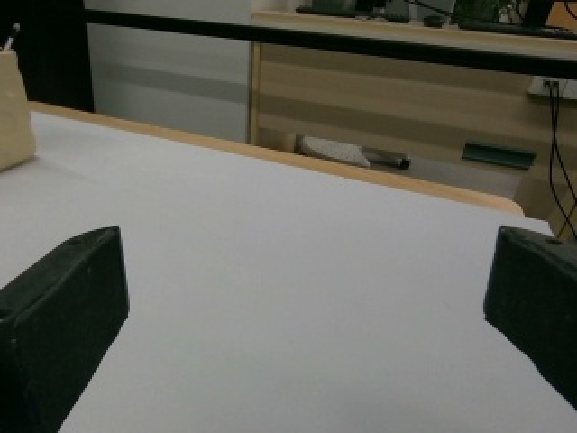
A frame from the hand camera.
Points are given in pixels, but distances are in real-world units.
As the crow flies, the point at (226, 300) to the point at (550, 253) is 7.7 in.
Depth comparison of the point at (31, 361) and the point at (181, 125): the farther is the point at (181, 125).
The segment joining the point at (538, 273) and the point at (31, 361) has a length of 3.8 in.
